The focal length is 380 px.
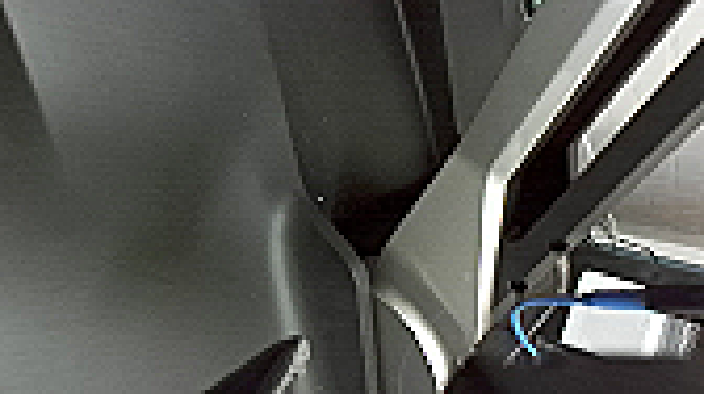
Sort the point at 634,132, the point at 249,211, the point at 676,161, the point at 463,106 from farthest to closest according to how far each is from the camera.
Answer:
the point at 676,161, the point at 463,106, the point at 249,211, the point at 634,132

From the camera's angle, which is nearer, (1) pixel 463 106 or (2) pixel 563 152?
(2) pixel 563 152

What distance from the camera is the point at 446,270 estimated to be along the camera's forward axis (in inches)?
8.58

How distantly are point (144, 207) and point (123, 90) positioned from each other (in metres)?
0.059

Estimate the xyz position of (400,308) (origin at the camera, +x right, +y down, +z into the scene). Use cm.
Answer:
(3.3, 6.3, 23.4)

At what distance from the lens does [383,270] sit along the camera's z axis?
24.6 cm

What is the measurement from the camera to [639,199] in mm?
1498

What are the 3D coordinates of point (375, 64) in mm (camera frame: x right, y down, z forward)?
(26, -132, 347)

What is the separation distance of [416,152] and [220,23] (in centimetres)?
21.9

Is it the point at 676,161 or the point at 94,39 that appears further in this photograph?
the point at 676,161

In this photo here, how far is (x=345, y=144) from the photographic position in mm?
324

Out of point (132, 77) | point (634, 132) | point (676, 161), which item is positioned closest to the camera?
point (634, 132)

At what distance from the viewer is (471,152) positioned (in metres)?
0.197

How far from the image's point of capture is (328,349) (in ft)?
0.836

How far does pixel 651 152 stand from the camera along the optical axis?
0.493 ft

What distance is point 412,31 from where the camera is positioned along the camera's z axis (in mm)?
365

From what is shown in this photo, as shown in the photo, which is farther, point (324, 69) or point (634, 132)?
point (324, 69)

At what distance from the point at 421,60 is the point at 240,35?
0.199m

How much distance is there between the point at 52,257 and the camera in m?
0.168

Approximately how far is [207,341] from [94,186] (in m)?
0.103

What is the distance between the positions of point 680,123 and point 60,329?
0.274m

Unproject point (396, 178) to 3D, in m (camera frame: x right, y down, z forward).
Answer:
(0.047, -0.028, 0.359)

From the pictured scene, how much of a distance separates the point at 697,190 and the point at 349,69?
1.549m
